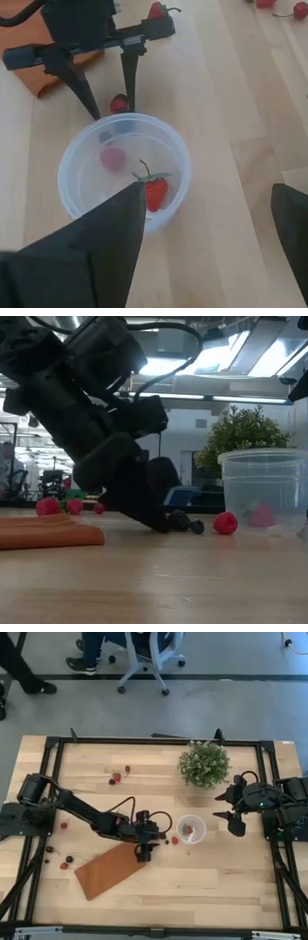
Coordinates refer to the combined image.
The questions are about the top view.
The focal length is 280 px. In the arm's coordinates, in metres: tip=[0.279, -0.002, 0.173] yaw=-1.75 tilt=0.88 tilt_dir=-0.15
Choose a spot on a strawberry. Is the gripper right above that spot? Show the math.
Strawberry: pixel (155, 190)
Where the gripper would land: (203, 266)
Offset right in the picture ≈ -0.047 m
Offset up in the picture ≈ 0.069 m
Picture right, in the arm's axes = (cos(yaw), sin(yaw)) = (cos(-1.75), sin(-1.75)) = (-0.178, -0.984)
Picture up, in the arm's axes = (-sin(yaw), cos(yaw)) = (0.984, -0.178)
Move = offset right * picture right + offset up * picture up = -0.047 * (-0.178, -0.984) + 0.069 * (0.984, -0.178) = (0.076, 0.034) m
Target = tip + move = (0.279, -0.002) + (0.076, 0.034) = (0.355, 0.032) m
Length of the move = sqrt(0.076^2 + 0.034^2) = 0.083 m
Lined up (within 0.02 m)? 0.083 >= 0.02, so no
